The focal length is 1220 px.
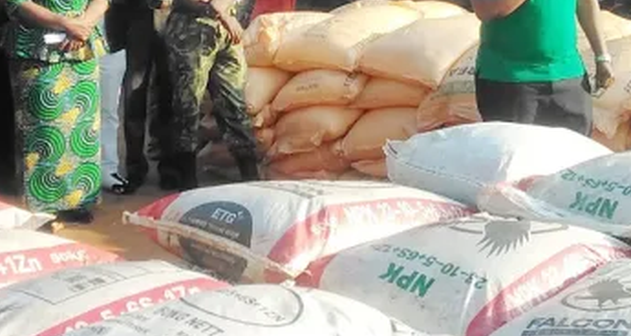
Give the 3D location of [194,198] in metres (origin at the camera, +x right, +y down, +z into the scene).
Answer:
(-0.28, 0.07, 2.89)

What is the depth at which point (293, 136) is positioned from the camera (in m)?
5.97

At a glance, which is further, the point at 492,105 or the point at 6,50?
the point at 6,50

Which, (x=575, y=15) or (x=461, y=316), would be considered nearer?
(x=461, y=316)

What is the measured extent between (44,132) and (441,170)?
7.75 feet

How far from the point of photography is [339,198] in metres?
2.76

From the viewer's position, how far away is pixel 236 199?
2.78 m

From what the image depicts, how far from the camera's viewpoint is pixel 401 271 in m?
2.39

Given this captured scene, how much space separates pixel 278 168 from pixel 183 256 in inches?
129

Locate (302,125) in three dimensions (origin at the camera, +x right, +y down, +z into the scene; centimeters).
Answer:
(-6, -21, 592)

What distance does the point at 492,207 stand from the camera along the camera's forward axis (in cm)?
287

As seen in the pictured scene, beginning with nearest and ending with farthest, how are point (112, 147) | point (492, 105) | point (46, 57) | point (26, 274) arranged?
point (26, 274), point (492, 105), point (46, 57), point (112, 147)

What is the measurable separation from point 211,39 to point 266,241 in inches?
123

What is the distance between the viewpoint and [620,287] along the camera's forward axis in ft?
6.96

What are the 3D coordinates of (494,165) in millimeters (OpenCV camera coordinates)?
(456, -7, 3084)

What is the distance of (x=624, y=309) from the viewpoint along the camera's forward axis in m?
2.02

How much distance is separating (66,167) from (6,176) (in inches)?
36.9

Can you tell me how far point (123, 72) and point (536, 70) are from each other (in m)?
2.83

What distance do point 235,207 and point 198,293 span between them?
700 millimetres

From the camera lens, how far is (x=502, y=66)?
405cm

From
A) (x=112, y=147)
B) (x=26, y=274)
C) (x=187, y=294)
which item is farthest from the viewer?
(x=112, y=147)

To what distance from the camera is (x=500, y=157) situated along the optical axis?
10.2 feet
